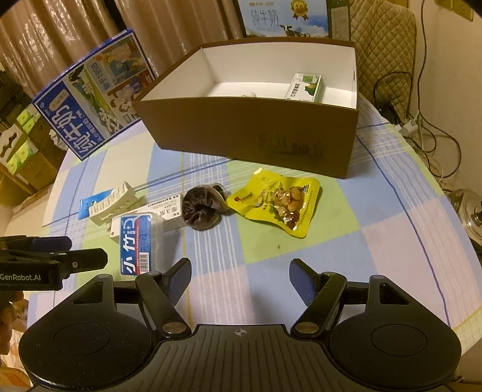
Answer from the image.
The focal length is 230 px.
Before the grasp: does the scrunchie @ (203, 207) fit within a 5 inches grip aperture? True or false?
True
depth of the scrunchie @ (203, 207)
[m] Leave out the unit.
0.295
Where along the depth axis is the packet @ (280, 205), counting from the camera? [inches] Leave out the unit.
11.1
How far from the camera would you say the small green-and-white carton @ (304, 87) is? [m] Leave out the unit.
0.373
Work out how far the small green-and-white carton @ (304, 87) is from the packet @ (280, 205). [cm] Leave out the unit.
25.3
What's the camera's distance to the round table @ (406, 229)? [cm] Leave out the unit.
23.2
